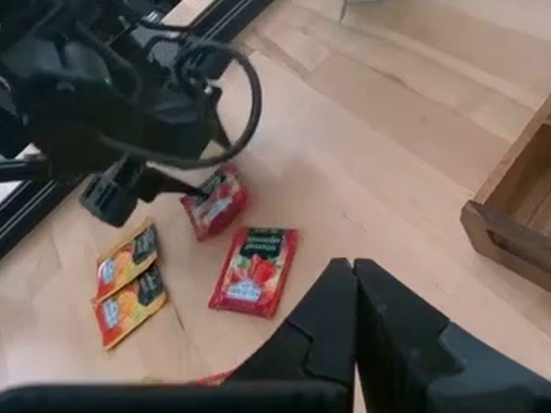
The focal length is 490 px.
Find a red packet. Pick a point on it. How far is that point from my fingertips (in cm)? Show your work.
Where the fingertips would meet: at (362, 283), depth ≈ 10.9 cm
Red packet: at (253, 273), depth ≈ 40.2 cm
Forward = object depth - fingertip depth = 40.2 - 10.9 = 29.3 cm
Right of the fingertips ≈ -6.1 cm
Down from the fingertips ≈ 4.1 cm
Straight-line distance = √(forward² + right² + down²) = √(29.3² + (-6.1)² + 4.1²) = 30.2 cm
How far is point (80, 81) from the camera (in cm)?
27.8
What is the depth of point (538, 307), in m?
0.293
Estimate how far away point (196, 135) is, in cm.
36.5
